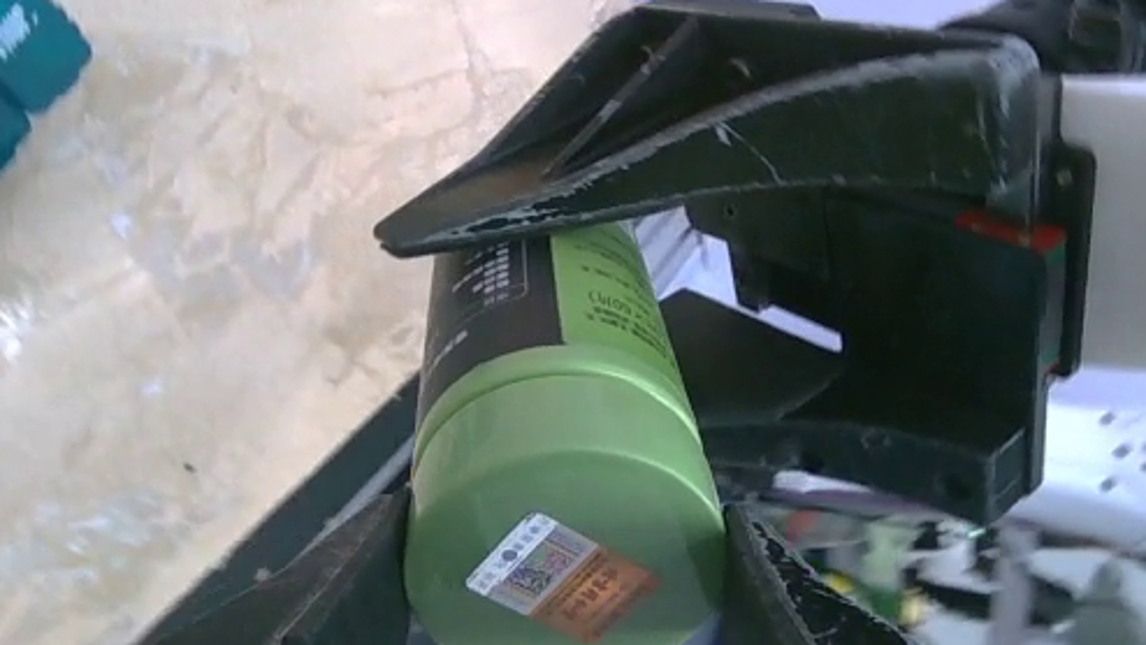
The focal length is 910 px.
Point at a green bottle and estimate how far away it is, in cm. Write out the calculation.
Position in the image: (567, 527)
Endpoints: (412, 484), (696, 435)
Span in pixels = sqrt((696 - 412)^2 + (484 - 435)^2) = 288 px
Physical span: about 4.3 cm
Distance from the camera = focal length * physical span / span in pixels = 910 * 4.3 / 288 = 13.6 cm
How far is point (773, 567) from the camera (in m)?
0.109
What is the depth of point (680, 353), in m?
0.222
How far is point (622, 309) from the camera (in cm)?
16.2
